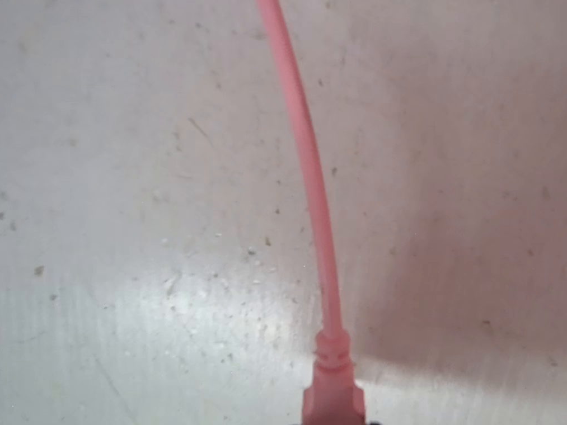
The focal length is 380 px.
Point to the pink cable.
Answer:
(284, 71)

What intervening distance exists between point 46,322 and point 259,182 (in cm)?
9.2

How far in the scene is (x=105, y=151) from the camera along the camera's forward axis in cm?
12.5

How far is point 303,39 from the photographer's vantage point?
0.105 metres

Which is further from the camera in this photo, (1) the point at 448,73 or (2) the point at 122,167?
(2) the point at 122,167

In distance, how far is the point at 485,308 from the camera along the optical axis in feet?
0.344

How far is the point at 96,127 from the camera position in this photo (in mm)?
124

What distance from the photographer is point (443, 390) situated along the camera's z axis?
113mm

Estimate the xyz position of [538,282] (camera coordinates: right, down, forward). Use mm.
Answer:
(75, 19, 100)

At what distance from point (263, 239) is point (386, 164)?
0.043 m

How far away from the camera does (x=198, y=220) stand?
0.122m

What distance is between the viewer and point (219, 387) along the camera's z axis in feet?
0.432

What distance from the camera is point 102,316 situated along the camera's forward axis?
13.7 cm

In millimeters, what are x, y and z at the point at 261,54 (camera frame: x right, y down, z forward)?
(-5, -41, 108)

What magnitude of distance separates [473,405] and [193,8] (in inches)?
5.48

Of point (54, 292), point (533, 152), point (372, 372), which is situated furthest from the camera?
point (54, 292)

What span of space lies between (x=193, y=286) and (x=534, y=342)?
10.8cm

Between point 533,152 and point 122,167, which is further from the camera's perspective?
point 122,167

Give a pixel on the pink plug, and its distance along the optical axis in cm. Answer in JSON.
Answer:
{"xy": [334, 407], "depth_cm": 8.4}
